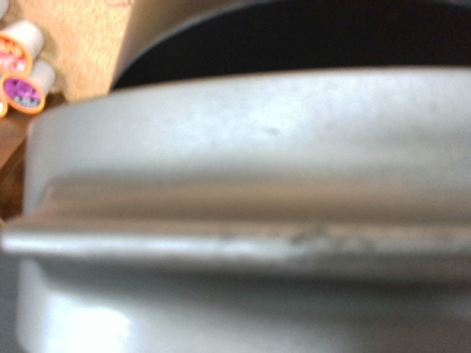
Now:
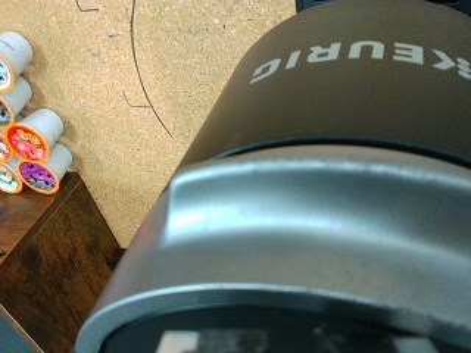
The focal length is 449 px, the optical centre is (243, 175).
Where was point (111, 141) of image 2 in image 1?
[92, 51]
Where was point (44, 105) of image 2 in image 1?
[22, 15]
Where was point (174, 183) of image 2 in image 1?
moved
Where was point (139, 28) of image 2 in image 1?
out of view
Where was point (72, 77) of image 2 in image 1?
out of view
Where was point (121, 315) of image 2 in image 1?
out of view
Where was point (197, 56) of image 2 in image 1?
out of view
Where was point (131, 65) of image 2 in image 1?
out of view
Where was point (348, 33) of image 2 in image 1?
out of view
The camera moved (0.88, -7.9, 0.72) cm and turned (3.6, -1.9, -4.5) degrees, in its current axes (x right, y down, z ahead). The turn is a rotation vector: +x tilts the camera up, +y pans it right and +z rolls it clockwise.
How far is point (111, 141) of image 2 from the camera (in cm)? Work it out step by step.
Same point in image 1: (92, 51)
Lens distortion: small
With the camera's turn undone = (92, 51) rotated by (-3.6, 1.9, 4.5) degrees = (119, 71)
Parallax in y = 71 − 141 = -70 px
Pixels from centre = 71 − 175 = -104 px
Depth = (focal length × move down − pixels from centre × move ahead) ÷ parallax = (449 × (-7.9) − (-104) × 0.72) ÷ (-70) = (-3547.1 − (-74.88)) ÷ (-70) = -3472.22 ÷ (-70) = 49.6 cm
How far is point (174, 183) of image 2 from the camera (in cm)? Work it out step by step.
Same point in image 1: it moved, so can't triangulate
Depth ≈ 7.9 cm
